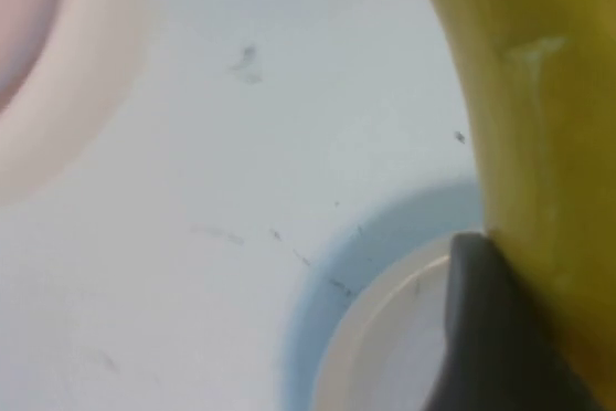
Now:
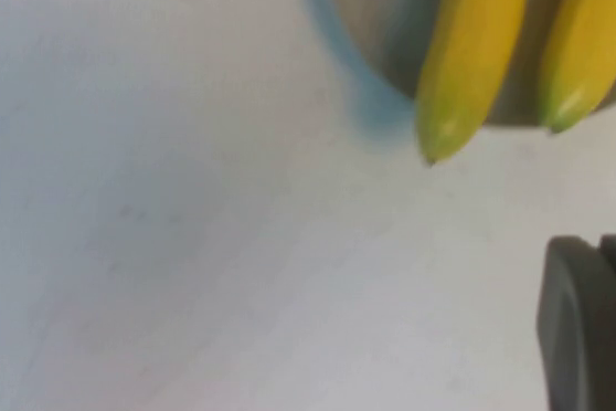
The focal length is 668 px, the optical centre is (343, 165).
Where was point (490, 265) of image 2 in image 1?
out of view
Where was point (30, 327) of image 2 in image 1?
out of view
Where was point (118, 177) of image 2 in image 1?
out of view
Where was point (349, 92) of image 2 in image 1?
out of view
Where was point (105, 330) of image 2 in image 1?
out of view
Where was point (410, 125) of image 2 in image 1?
out of view
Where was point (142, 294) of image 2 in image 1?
out of view
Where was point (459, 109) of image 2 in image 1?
out of view
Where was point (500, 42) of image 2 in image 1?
out of view
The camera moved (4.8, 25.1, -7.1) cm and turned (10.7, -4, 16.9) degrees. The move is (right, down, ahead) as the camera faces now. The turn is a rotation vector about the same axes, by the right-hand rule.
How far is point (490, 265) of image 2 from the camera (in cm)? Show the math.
Same point in image 1: out of view, so can't triangulate
Depth by eye ≈ 31.0 cm
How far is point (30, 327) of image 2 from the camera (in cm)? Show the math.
Same point in image 1: out of view, so can't triangulate
Depth by eye ≈ 31.4 cm
